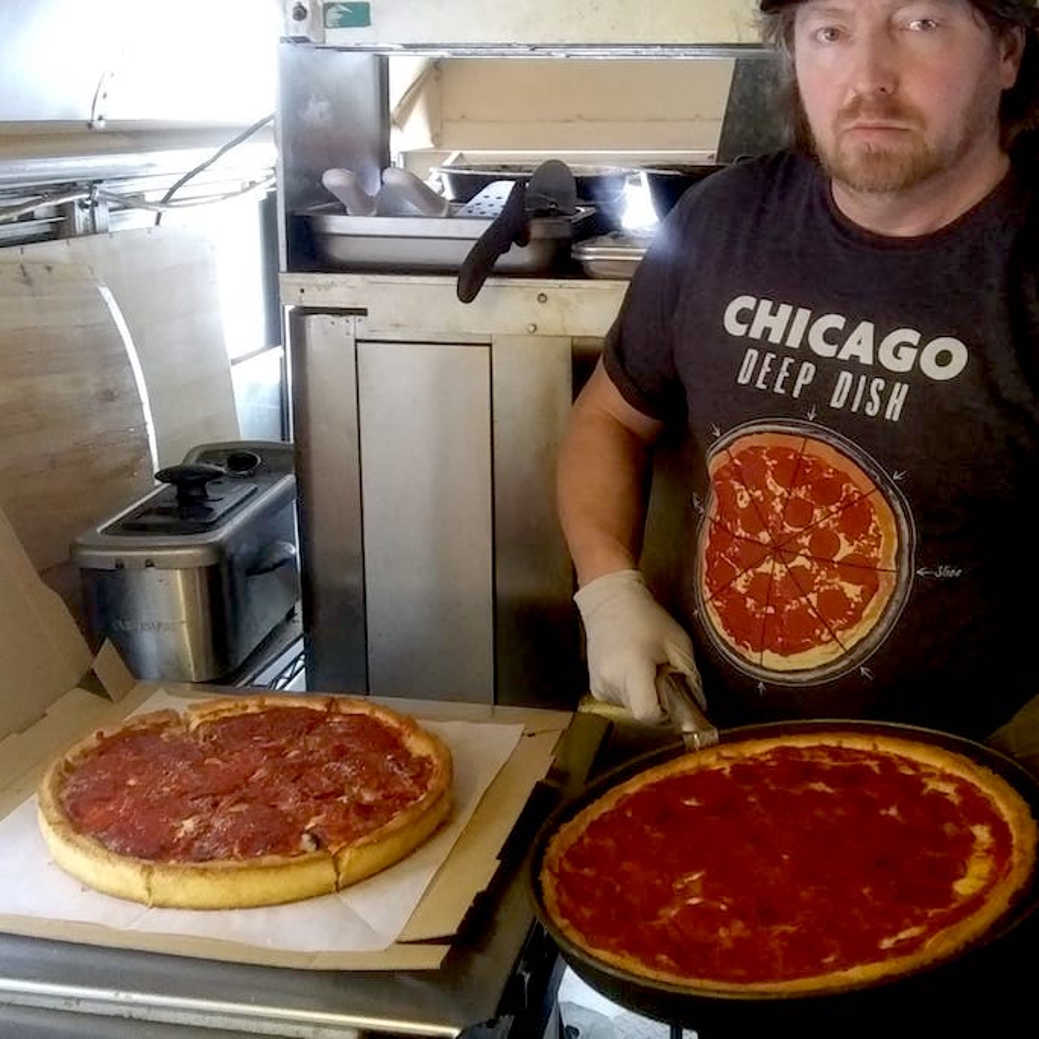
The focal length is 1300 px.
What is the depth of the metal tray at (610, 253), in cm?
180.2
